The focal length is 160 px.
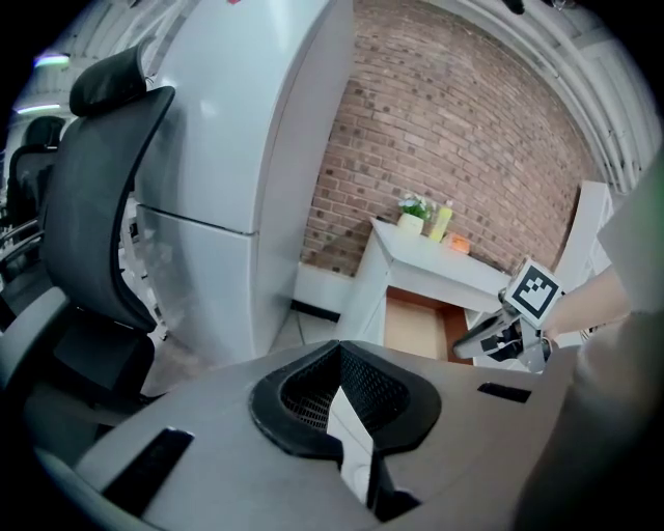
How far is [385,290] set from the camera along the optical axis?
0.350 metres

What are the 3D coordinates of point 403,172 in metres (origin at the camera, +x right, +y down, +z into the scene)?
(0.346, -0.475, 0.707)

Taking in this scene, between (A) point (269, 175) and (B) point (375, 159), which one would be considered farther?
(B) point (375, 159)

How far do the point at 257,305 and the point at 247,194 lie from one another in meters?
0.309

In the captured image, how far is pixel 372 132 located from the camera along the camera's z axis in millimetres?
642

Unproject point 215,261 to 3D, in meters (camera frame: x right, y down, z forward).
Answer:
(-0.286, -0.006, 0.320)

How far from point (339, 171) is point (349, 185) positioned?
0.086 meters

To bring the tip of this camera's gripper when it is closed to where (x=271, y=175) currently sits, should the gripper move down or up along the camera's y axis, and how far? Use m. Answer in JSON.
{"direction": "up", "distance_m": 0.243}

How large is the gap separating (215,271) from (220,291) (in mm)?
62

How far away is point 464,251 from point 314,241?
849mm

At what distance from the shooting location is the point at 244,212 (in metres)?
0.270

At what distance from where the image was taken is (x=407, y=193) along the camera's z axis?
746mm

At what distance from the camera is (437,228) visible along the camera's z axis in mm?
719

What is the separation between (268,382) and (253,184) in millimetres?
303

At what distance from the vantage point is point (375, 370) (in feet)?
0.232

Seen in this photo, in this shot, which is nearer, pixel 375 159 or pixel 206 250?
pixel 206 250

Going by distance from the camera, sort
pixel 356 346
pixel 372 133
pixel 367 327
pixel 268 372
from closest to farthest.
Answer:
pixel 268 372, pixel 356 346, pixel 367 327, pixel 372 133

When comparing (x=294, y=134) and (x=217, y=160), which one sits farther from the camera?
(x=294, y=134)

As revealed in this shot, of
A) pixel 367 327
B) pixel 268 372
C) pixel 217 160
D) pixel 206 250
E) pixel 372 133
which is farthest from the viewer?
pixel 372 133

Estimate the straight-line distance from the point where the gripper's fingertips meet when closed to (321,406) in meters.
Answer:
0.051

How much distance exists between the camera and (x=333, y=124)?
25.44 inches

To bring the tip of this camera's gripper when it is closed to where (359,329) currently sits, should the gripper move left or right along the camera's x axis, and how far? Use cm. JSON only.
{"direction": "right", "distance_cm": 5.9}

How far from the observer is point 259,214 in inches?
11.94

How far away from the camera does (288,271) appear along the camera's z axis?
74.5 cm

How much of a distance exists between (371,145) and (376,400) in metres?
0.920

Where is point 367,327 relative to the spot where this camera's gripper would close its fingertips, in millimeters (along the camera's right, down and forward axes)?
(76, 112, 284)

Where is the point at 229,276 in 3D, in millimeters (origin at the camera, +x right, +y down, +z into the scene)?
(-253, 28, 333)
